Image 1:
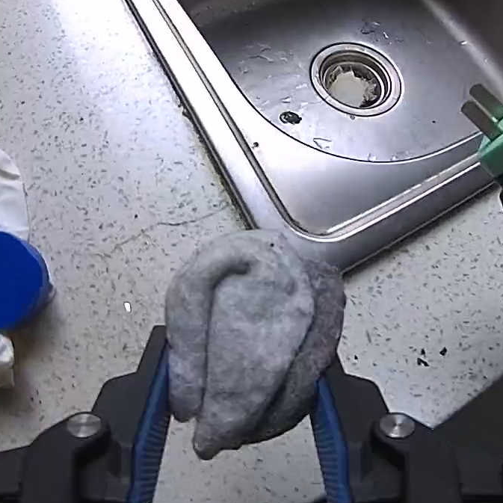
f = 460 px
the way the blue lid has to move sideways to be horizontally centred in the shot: right.
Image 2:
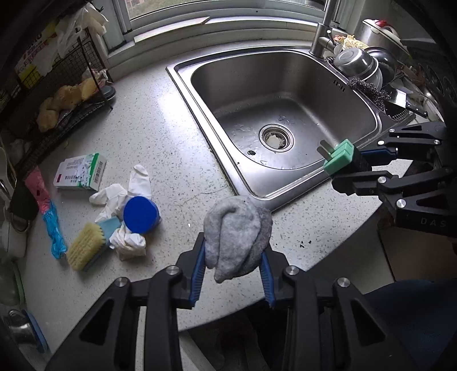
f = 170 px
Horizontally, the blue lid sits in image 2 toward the left.
